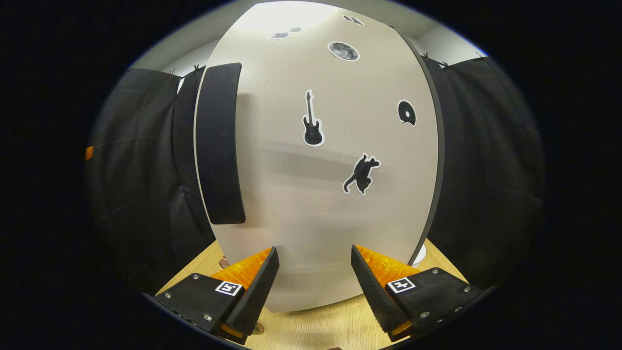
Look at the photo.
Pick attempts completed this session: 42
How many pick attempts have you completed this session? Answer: 42 pick attempts
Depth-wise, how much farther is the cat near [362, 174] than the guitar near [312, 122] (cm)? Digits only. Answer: 2.3
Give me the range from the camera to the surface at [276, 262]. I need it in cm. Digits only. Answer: 13.9
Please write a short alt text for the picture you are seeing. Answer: Fisheye view of a gripper facing a pale board decorated with dark cutout shapes, between black curtains.
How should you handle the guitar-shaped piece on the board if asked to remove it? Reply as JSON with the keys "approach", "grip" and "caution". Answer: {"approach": "move in slowly, facing the board", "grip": "catch an edge gently if it lifts, then pinch lightly", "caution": "it looks flat and may be stuck on, so avoid bending the thin neck or scraping the board"}
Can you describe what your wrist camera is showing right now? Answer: A pale board with a dark strip along its left side fills the middle of my view, with several mostly dark flat shapes on it. Dark curtains hang on both sides, and there is a light wood surface below. My two gripper fingers, with orange parts and black-and-white markers, reach in from the bottom.
